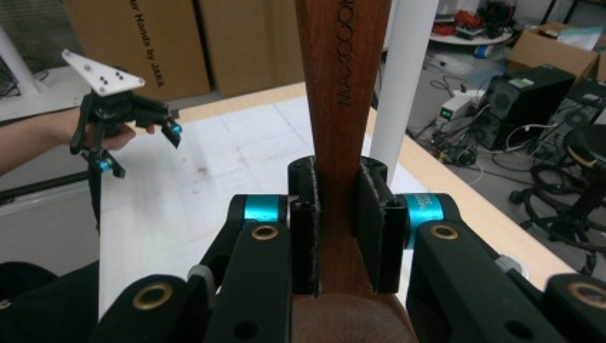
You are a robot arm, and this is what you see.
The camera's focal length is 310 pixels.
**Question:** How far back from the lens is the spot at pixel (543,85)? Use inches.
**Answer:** Roughly 56.9 inches.

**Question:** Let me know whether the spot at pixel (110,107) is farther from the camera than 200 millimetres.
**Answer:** yes

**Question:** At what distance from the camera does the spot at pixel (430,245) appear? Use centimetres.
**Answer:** About 6.2 centimetres.

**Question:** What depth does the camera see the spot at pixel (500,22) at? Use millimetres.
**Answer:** Roughly 2694 millimetres from the viewpoint.

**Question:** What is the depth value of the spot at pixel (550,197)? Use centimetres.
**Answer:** Maybe 128.8 centimetres.

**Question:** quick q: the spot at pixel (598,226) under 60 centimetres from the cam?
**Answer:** no

